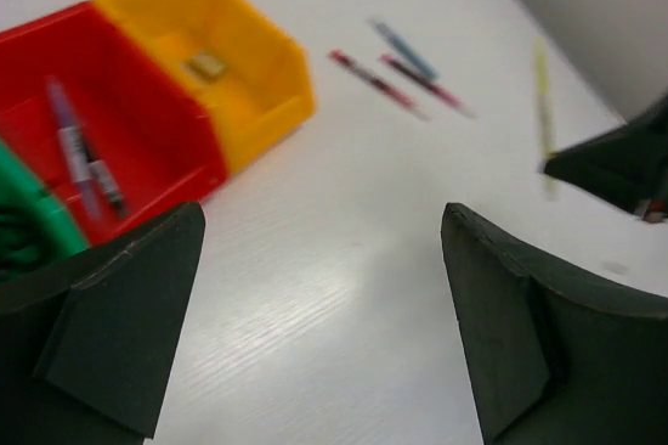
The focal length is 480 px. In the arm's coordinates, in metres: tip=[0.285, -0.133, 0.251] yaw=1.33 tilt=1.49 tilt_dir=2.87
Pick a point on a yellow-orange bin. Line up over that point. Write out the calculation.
Yellow-orange bin: at (182, 12)
Spot straight below the gripper: (202, 363)
Gap right in the picture ≈ -0.075 m
Gap up in the picture ≈ 0.312 m
Picture right, in the arm's axes = (cos(yaw), sin(yaw)) = (cos(1.33), sin(1.33)) = (0.238, 0.971)
Picture up, in the arm's axes = (-sin(yaw), cos(yaw)) = (-0.971, 0.238)
Move = gap right × picture right + gap up × picture up = -0.075 × (0.238, 0.971) + 0.312 × (-0.971, 0.238) = (-0.321, 0.001) m
Target = tip + move = (0.285, -0.133) + (-0.321, 0.001) = (-0.036, -0.132) m
Length of the move = √((-0.321)² + 0.001²) = 0.321 m
Lined up to begin with (within 0.02 m)? 0.321 ≥ 0.02, so no
